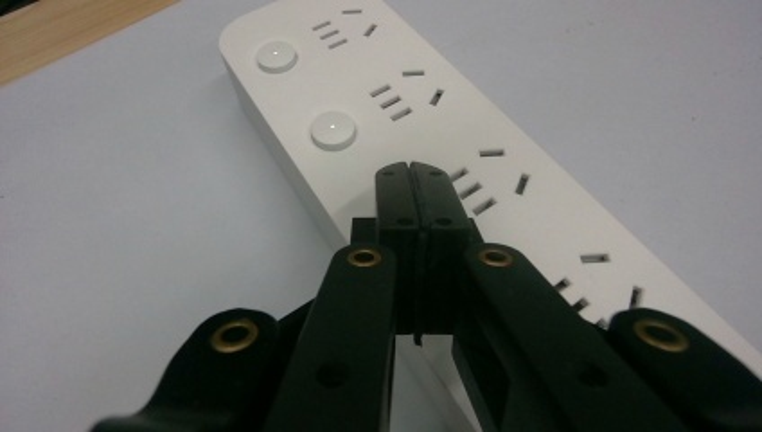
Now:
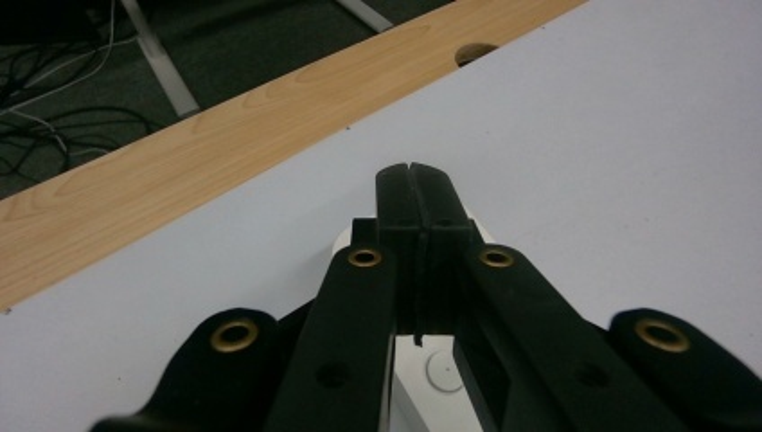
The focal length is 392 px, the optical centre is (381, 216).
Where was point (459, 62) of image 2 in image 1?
out of view
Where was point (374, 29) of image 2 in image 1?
out of view
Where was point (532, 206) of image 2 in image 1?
[466, 20]
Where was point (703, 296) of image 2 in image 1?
[648, 89]
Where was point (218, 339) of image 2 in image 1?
on the gripper
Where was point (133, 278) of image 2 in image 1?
[24, 112]
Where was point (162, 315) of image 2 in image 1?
[55, 143]
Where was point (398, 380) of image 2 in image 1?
[284, 151]
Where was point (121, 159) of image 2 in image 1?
[21, 18]
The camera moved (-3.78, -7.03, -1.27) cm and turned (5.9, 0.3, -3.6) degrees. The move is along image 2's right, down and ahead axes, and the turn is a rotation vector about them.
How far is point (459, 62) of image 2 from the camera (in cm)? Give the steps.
Same point in image 1: out of view, so can't triangulate
Depth ≈ 32.7 cm
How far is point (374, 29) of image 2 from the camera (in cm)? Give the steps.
Same point in image 1: out of view, so can't triangulate
Depth ≈ 137.3 cm
